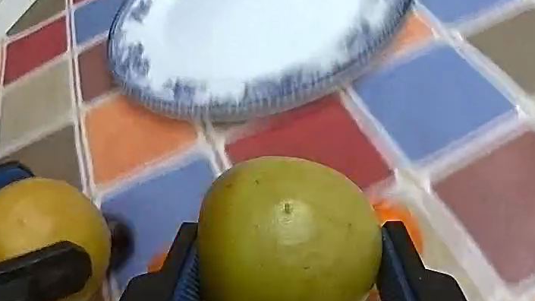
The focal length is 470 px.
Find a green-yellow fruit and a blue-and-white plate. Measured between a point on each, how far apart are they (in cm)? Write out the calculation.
Green-yellow fruit: pixel (286, 234), depth ≈ 9.9 cm
Blue-and-white plate: pixel (261, 18), depth ≈ 31.3 cm
Gap in the image plane ≈ 9.0 cm
Depth gap = 31.3 − 9.9 = 21.4 cm
Total distance = √(gap in the image plane² + depth gap²) = √(9.0² + 21.4²) = 23.2 cm
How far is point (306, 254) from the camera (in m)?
0.099
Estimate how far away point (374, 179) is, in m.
0.219
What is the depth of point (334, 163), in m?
0.229
